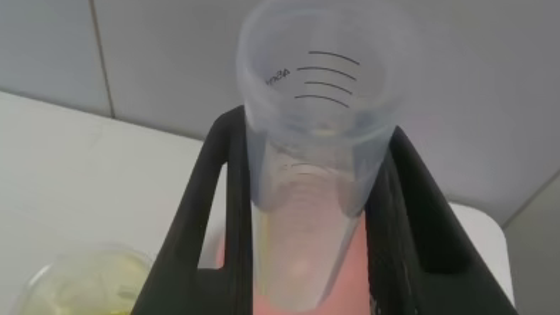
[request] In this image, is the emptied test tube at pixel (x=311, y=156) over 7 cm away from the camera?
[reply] yes
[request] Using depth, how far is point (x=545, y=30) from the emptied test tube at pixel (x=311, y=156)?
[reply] 27.5 cm
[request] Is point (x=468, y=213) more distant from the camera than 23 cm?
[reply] yes
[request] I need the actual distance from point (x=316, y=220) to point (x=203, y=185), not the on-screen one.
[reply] 2.9 cm
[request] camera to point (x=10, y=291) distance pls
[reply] 33.3 cm
